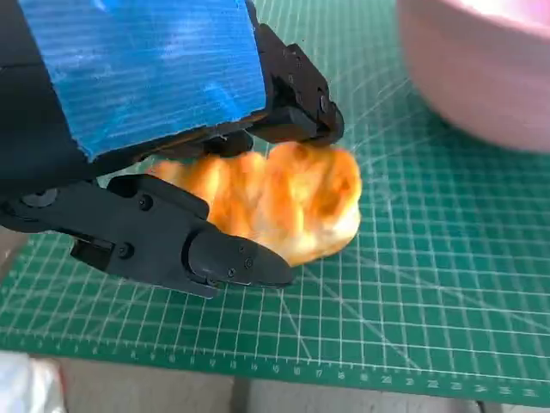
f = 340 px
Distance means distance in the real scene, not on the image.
The distance of pixel column 35, row 259 from pixel column 406, row 34 is about 9.5 inches.
Between pixel column 454, row 156 and pixel column 374, row 73, the one closer to the camera is pixel column 454, row 156.
Pixel column 355, row 184 is at a depth of 5.7 inches.
The distance between the lens and pixel column 406, row 34 is 7.4 inches.
The range from the camera to pixel column 510, row 27 is 5.1 inches.
From pixel column 510, row 27 to pixel column 355, row 184 it is 3.3 inches.
